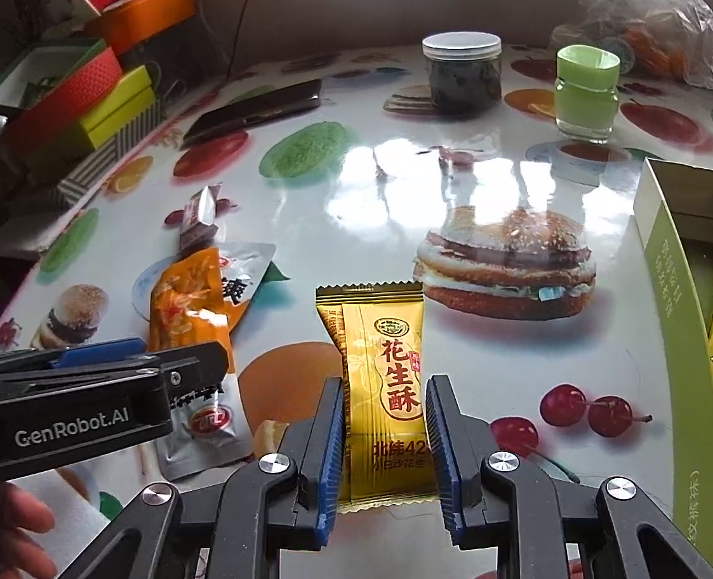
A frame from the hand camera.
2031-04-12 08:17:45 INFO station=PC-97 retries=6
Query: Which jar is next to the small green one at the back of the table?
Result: The clear jar with dark contents
Query: Let me know the depth of the yellow peanut snack at <386, 375>. No need to be exact. Write numbers in words.
Result: one hundred fourteen millimetres
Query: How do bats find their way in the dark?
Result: Many bats make high-pitched calls and listen for the echoes.
Query: In terms of distance from the camera, does the point at <334, 233> exceed the green box at <675, 299>?
Result: yes
Query: distance from the green box at <675, 299> to the yellow peanut snack at <386, 375>? No need to be exact. Write numbers in words.
Result: one hundred twenty-seven millimetres
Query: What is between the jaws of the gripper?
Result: A yellow wrapped snack with red Chinese characters is between the jaws.
Query: Estimate the depth separation of the point at <201, 399> relative to the point at <341, 574>. No need to be exact. Write numbers in words.
Result: forty-eight millimetres
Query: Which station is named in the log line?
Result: PC-97
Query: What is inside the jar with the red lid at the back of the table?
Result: The lid is white, and the contents look dark.
